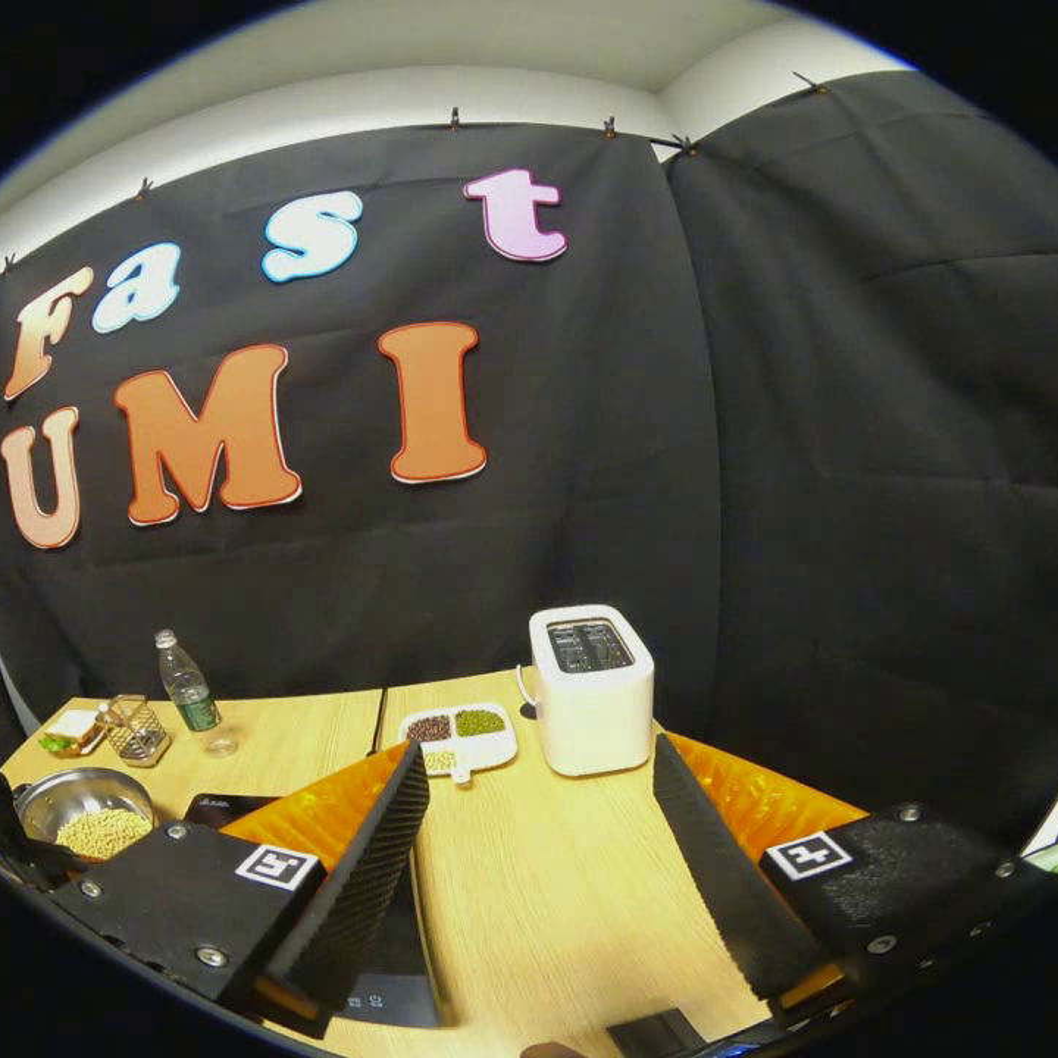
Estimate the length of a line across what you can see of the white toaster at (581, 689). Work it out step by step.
True span ~ 11.3 cm
Edge pixels: (541, 693), (653, 684)
Span in pixels = sqrt((653 - 541)**2 + (693 - 684)**2) = 112 px
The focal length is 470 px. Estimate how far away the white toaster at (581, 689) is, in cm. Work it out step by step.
Depth = focal length * true span / span in pixels = 470 * 11.3 / 112 = 47.4 cm
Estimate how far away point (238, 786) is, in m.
0.475
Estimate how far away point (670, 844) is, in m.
0.354
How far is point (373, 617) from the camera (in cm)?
85.8
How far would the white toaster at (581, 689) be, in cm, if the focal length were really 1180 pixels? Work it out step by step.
Depth = focal length * true span / span in pixels = 1180 * 11.3 / 112 = 119.1 cm
